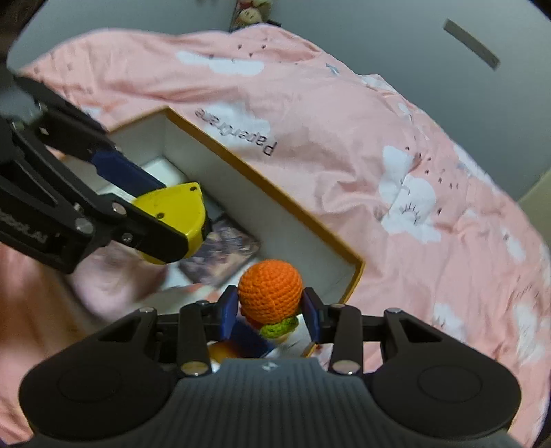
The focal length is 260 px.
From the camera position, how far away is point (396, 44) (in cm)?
121.3

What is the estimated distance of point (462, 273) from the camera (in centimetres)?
39.6

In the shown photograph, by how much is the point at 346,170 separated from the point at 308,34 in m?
1.778

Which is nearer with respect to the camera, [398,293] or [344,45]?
[398,293]

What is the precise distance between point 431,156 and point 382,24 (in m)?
1.390

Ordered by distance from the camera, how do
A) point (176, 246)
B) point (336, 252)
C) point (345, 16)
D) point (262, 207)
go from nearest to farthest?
point (176, 246) < point (336, 252) < point (262, 207) < point (345, 16)

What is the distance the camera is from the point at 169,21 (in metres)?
1.147

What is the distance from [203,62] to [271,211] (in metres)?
0.406

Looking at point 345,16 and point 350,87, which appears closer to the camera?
point 350,87

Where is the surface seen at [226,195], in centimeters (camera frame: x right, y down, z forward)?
(-5.6, -4.3, 30.4)

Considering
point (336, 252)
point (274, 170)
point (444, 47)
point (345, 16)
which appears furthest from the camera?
point (345, 16)

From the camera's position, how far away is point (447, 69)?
1.112 m

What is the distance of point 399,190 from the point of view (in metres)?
0.401

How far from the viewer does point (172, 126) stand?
29.2 centimetres

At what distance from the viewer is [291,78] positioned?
441 millimetres

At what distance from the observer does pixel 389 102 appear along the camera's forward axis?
607 millimetres

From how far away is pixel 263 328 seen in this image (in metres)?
0.140

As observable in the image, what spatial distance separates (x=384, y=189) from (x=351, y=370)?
1.279ft

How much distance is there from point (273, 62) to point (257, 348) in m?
0.577

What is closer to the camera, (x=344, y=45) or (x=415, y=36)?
(x=415, y=36)

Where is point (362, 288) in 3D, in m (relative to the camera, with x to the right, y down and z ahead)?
(0.114, 0.073, 0.311)

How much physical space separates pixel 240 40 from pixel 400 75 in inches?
52.28

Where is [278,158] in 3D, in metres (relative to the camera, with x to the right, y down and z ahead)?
(0.009, -0.113, 0.390)
